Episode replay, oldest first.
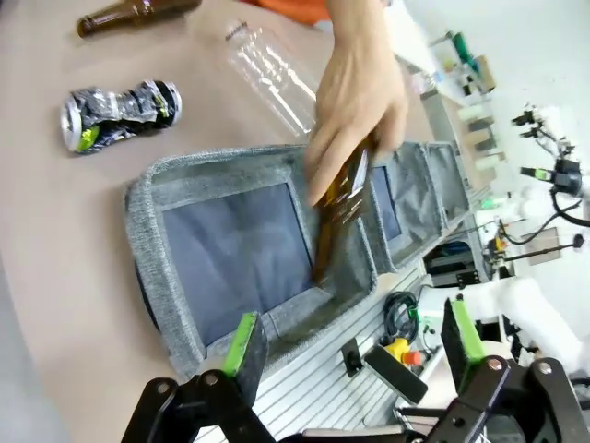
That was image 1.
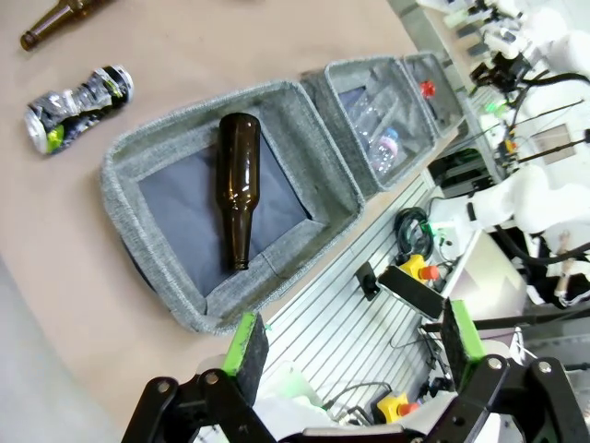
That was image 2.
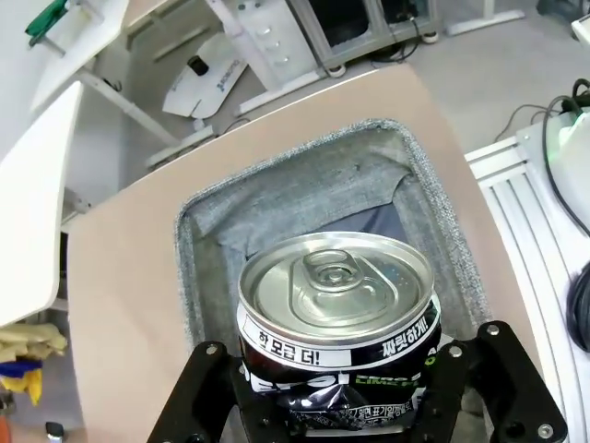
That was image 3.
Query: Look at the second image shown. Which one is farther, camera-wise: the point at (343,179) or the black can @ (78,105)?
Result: The point at (343,179), by depth.
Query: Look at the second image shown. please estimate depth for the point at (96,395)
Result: Approximately 283 mm.
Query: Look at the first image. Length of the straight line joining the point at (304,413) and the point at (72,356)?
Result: 497 mm
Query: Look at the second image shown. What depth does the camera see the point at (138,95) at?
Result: Depth: 376 mm.
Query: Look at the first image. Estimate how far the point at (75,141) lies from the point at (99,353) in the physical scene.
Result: Around 203 mm.
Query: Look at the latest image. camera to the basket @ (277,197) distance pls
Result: 328 mm from the camera.
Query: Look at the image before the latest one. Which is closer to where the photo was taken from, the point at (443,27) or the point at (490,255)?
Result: The nearer one is the point at (490,255).
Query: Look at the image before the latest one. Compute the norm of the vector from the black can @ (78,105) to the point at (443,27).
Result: The distance is about 1982 mm.
